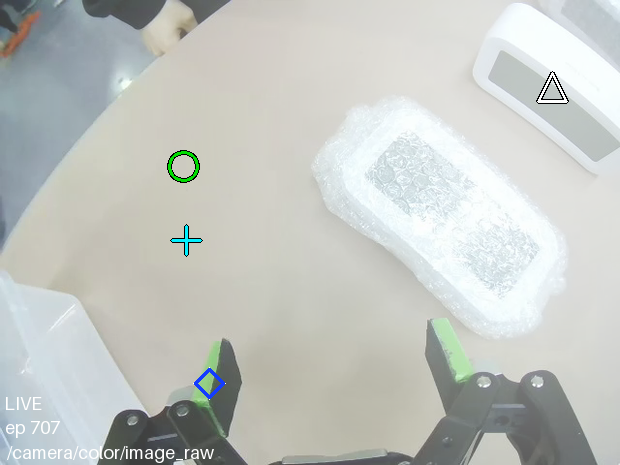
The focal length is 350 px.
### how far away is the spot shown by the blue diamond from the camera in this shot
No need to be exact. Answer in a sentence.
That's 11 cm.

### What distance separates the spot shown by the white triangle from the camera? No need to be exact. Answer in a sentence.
It's 18 cm away.

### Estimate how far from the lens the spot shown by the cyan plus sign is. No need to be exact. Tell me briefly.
27 cm, roughly.

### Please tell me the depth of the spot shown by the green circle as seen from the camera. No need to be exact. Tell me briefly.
28 cm, roughly.

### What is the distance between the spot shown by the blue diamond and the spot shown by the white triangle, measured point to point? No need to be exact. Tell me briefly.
About 25 cm apart.

